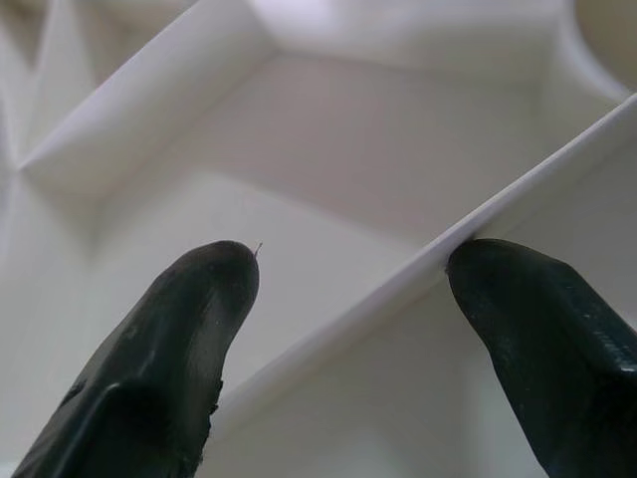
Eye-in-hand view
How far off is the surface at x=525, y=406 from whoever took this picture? 7.2 cm.
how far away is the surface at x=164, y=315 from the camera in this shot 6.4 cm.
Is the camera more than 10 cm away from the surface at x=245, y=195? Yes.
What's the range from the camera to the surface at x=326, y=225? 14.3 cm.
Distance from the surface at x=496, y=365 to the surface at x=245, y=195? 12.5 cm.
